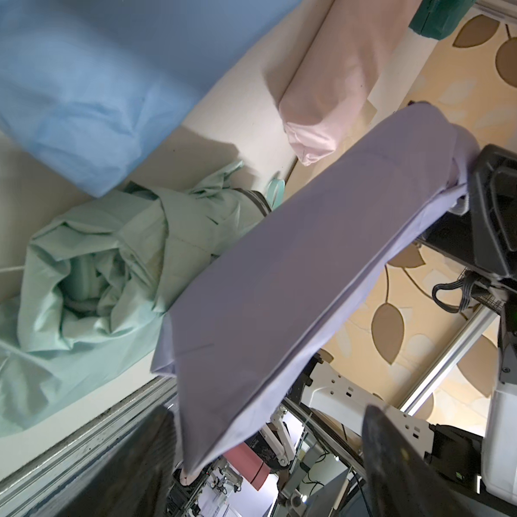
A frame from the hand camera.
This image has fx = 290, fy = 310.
<question>how far are the fingertips from the pale mint fabric sleeve near column 116, row 257 (millimeters)?</question>
<answer>77 millimetres in a straight line.</answer>
